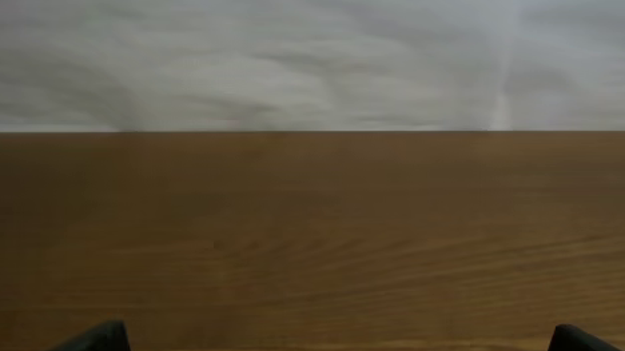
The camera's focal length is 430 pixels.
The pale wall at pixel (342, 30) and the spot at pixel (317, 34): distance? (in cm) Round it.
3
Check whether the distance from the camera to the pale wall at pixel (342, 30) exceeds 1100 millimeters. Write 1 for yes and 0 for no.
0
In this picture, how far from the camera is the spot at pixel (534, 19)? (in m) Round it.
0.57
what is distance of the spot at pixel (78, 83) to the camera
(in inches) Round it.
24
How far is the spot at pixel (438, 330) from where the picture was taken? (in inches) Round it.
12
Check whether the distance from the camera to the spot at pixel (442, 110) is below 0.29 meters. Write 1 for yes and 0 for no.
0
